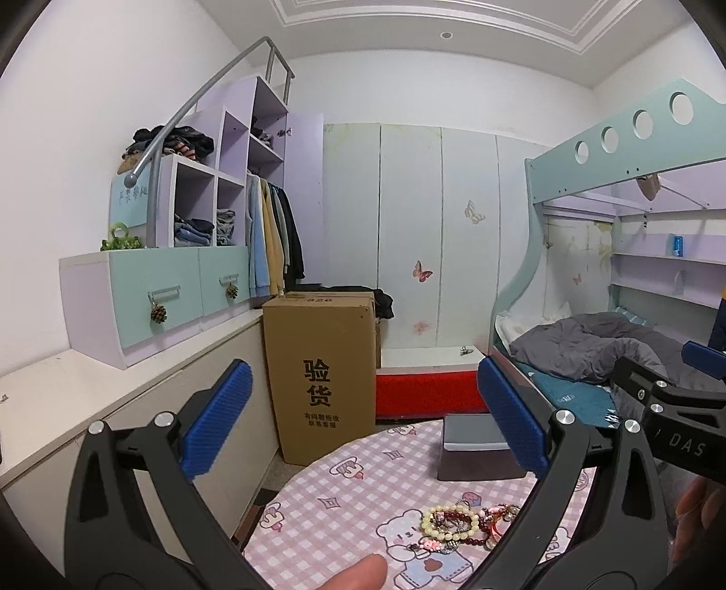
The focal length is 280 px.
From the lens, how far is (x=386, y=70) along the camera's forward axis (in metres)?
1.577

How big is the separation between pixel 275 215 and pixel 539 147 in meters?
1.828

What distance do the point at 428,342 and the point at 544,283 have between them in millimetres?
926

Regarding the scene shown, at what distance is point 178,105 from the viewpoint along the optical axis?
39.39 inches

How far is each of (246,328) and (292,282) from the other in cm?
59.1

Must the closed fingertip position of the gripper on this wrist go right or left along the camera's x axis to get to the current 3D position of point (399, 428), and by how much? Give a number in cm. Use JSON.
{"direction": "right", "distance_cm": 6.4}

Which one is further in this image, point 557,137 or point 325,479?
point 557,137

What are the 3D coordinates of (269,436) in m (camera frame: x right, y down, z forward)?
(-0.435, 0.709, 1.077)

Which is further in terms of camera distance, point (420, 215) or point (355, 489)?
point (420, 215)

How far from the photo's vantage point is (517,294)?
1.676 metres

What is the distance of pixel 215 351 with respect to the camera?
0.762 m

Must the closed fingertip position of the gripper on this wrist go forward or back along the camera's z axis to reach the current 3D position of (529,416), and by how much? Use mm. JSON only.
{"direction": "back", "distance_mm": 63}

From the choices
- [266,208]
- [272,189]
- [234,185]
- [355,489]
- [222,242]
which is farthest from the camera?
[272,189]

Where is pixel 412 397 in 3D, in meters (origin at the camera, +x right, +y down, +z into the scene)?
(0.259, 0.645, 1.437)

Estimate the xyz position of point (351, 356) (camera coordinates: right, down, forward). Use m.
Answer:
(-0.054, 0.296, 1.063)

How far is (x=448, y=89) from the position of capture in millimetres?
1569

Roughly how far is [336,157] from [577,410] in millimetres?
1876

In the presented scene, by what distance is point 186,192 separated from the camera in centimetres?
90.3

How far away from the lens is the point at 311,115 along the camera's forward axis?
1556 millimetres

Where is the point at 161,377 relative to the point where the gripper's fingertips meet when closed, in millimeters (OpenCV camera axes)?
(-483, 195, 377)

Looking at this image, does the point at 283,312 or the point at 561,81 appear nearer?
the point at 283,312

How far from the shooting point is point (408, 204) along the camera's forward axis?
1.679 meters

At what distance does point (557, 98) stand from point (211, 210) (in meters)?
2.524

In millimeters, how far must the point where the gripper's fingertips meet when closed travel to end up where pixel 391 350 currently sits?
1673

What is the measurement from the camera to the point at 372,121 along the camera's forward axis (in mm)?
1630

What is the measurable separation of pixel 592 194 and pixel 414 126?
1.210 meters

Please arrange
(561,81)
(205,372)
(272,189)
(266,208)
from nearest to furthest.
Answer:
(205,372) → (266,208) → (272,189) → (561,81)
